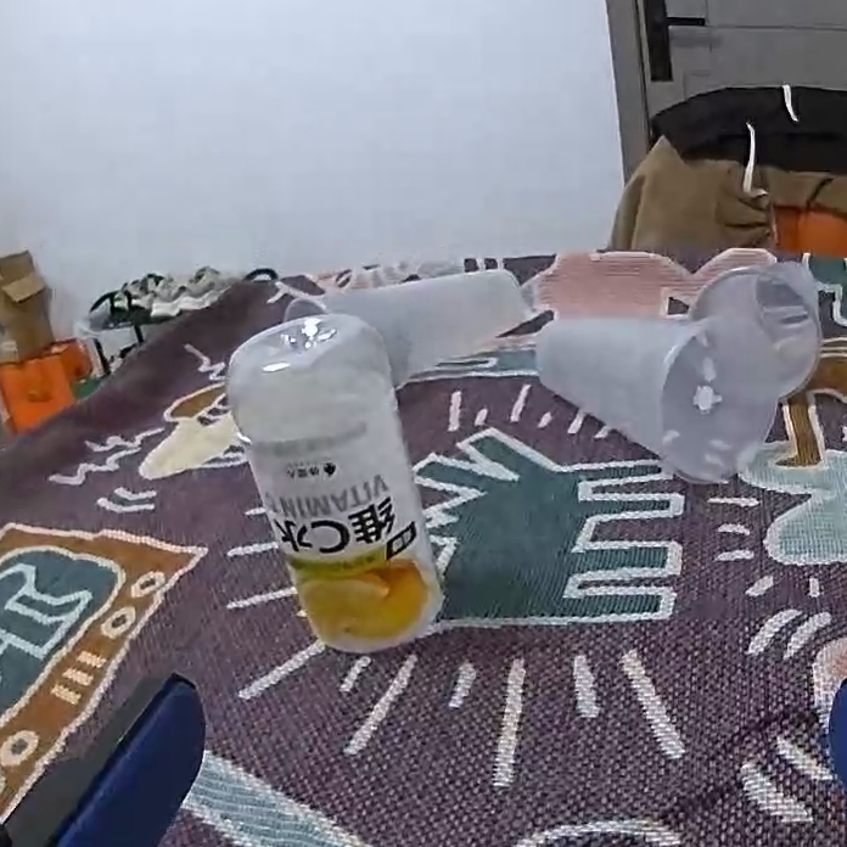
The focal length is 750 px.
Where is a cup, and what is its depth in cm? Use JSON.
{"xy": [688, 391], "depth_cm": 36.0}
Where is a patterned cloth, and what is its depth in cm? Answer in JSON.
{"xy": [587, 792], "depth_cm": 23.4}
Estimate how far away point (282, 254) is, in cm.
207.8
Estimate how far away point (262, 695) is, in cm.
29.0
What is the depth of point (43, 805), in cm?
6.9
